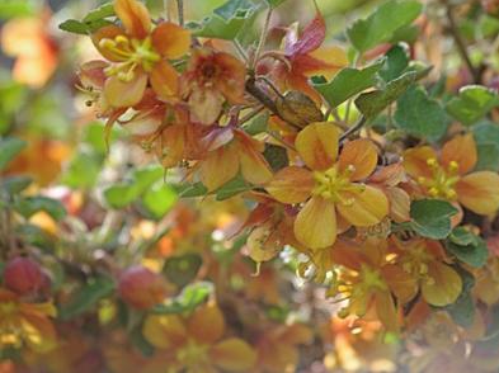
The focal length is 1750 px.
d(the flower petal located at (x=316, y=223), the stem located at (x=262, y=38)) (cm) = 5.5
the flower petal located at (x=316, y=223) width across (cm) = 1.2
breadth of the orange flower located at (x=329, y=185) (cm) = 3.5
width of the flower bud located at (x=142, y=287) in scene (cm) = 1.5
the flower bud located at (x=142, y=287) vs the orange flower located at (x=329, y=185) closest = orange flower
